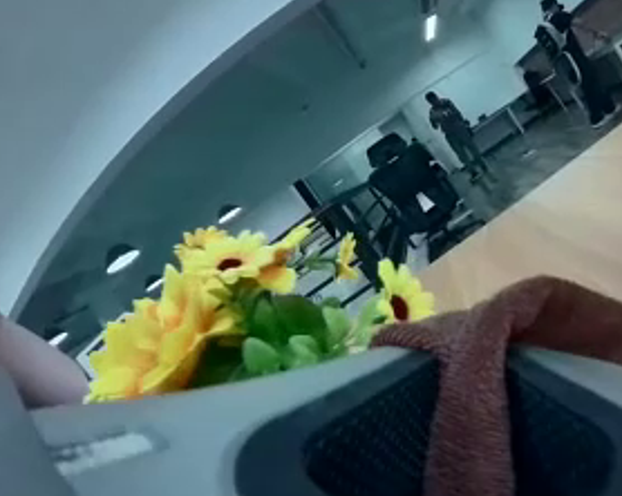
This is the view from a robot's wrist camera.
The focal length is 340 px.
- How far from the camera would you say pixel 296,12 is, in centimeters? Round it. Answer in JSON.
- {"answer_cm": 201}
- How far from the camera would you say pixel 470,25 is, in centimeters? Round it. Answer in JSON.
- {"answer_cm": 405}
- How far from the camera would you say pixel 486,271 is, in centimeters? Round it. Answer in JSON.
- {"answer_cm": 35}
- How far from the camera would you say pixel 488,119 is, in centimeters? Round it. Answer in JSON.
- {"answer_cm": 438}
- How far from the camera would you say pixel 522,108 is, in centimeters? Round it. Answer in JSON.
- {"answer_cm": 406}
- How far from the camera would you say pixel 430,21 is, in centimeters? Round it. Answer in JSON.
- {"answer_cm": 424}
